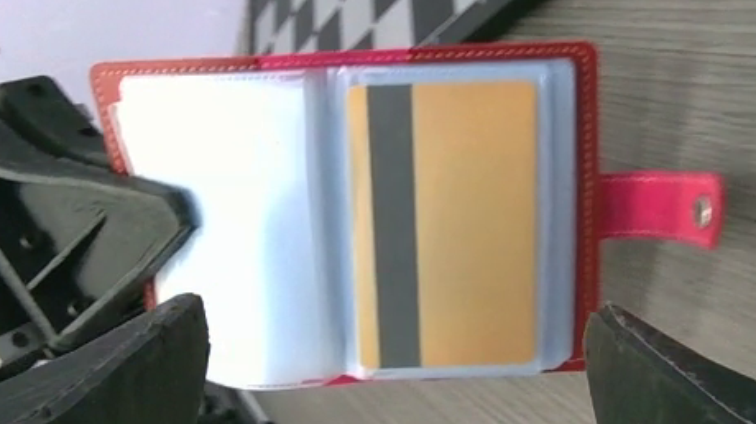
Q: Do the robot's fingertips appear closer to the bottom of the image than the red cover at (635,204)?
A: yes
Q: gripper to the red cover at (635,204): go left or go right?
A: right
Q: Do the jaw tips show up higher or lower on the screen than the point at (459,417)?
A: higher
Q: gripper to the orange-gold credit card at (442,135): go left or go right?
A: right
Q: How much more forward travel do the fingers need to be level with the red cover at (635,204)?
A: approximately 2 inches
